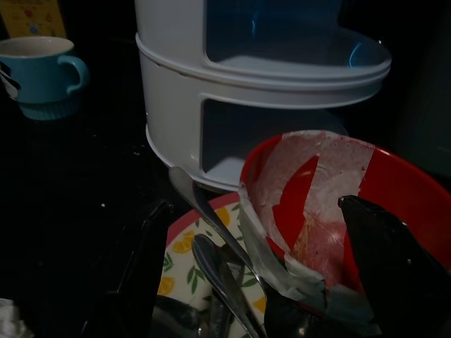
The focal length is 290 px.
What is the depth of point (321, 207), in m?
0.222
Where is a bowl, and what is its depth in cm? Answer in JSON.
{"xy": [317, 204], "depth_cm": 22.3}
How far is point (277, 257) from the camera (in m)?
0.123
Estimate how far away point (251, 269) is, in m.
0.182
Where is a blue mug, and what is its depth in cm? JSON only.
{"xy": [42, 74], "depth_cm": 30.4}
